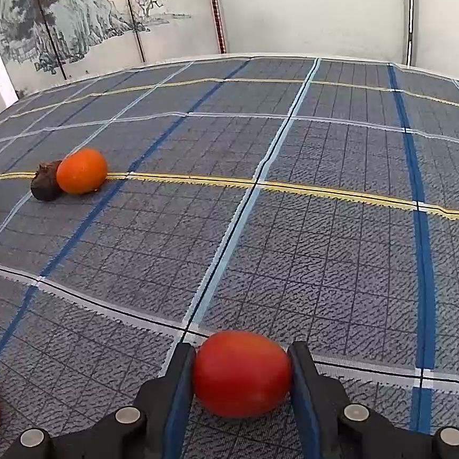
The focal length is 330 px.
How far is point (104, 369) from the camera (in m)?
0.14
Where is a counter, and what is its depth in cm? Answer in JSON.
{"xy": [350, 253], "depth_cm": 16.0}
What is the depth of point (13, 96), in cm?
135.4
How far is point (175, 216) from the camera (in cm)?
19.6
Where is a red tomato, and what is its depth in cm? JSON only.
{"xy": [242, 374], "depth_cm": 9.6}
